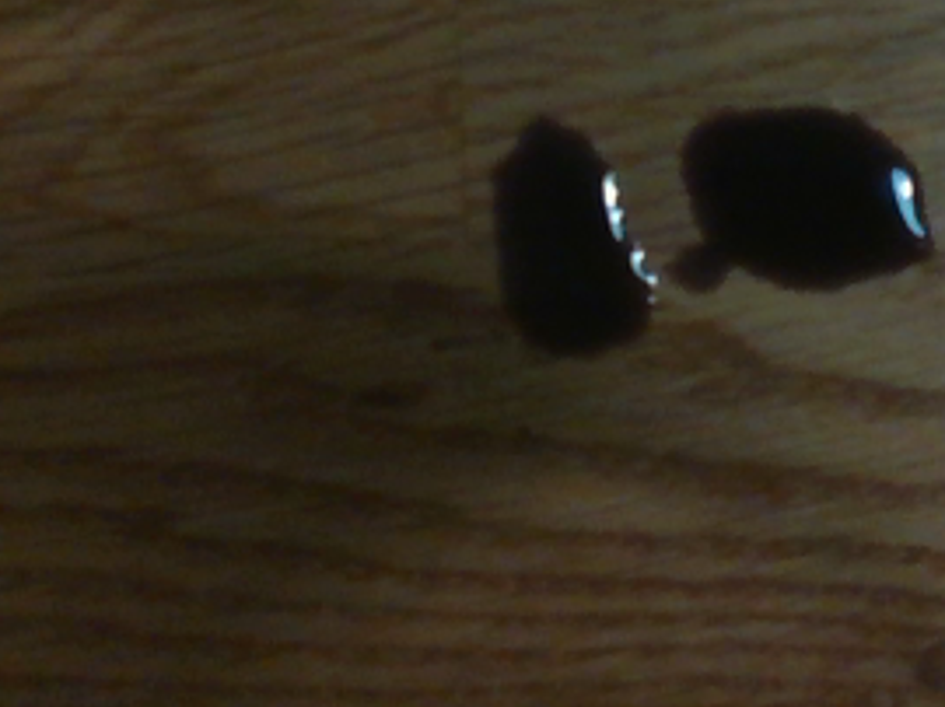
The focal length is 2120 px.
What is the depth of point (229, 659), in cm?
22.1
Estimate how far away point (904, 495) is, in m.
0.22
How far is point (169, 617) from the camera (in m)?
0.22
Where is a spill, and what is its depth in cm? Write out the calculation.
Pixel: (799, 190)
Endpoints: (692, 205), (923, 190)
Span in pixels = √((923 − 692)² + (205 − 190)²) = 231 px
Actual span ≈ 2.4 cm
Distance = focal length × actual span ÷ span in pixels = 2120 × 2.4 ÷ 231 = 22.0 cm
